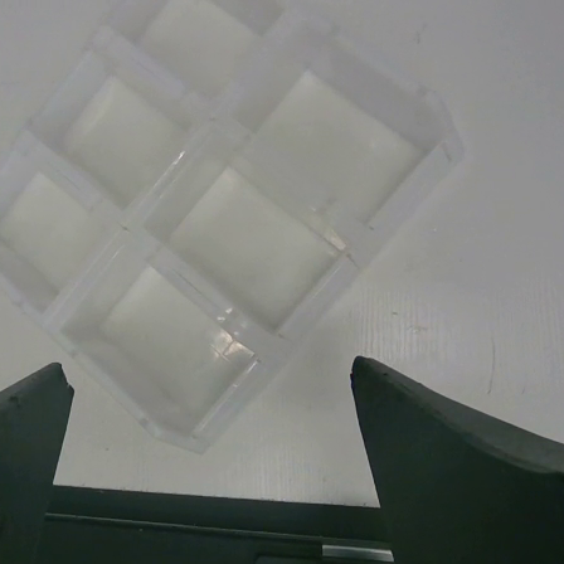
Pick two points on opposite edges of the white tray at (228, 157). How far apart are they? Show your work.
True size ≈ 35.7 cm
Opposite edges: (63, 345), (335, 28)
Size in pixels = √((335 − 63)² + (345 − 28)²) = 418 px
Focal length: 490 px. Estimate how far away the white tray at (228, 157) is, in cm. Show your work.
Distance = focal length × true size / size in pixels = 490 × 35.7 / 418 = 41.8 cm
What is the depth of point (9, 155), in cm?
49.7
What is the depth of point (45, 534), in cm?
52.1
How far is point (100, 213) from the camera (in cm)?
43.9
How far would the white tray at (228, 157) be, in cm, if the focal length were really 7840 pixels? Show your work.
Distance = focal length × true size / size in pixels = 7840 × 35.7 / 418 = 669.6 cm
